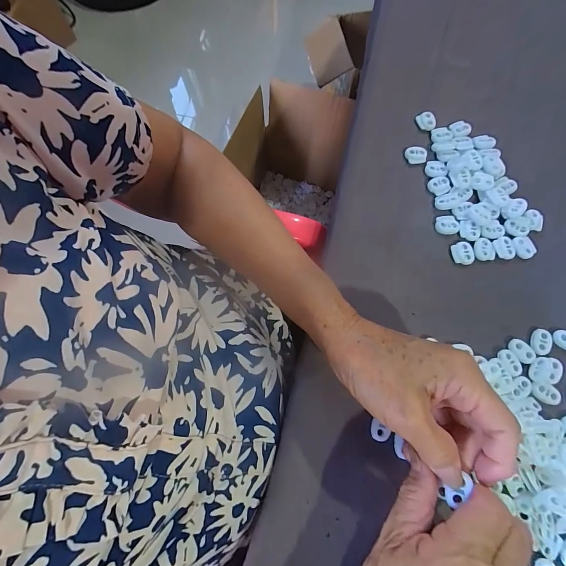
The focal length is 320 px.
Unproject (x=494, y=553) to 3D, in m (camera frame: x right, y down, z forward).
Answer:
(0.112, 0.143, 0.167)

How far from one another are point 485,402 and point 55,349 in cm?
22.6

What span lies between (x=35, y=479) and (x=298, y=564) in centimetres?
18.5

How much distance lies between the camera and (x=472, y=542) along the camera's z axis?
0.165 m

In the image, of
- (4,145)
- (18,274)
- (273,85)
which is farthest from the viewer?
(273,85)

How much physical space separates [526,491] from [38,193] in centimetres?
37.2

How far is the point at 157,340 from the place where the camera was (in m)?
0.187

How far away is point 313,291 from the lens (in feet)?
0.724

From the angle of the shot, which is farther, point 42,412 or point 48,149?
point 48,149

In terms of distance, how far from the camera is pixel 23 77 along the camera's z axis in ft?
0.507

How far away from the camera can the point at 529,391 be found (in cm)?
26.1

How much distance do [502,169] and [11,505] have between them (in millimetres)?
440

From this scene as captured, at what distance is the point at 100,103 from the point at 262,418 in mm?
245

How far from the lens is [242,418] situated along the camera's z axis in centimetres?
23.8

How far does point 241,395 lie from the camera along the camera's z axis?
0.245 m

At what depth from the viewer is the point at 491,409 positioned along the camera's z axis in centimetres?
18.5

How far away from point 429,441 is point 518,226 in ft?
0.777

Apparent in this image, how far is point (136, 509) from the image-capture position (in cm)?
18.2

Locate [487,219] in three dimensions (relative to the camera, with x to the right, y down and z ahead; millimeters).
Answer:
(197, -62, 305)

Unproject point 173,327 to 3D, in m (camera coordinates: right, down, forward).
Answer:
(-0.070, 0.028, 0.201)

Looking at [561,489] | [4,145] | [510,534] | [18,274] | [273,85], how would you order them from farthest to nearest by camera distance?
[273,85], [561,489], [510,534], [4,145], [18,274]

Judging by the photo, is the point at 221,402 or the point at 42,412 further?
the point at 221,402

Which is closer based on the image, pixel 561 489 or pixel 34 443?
pixel 34 443
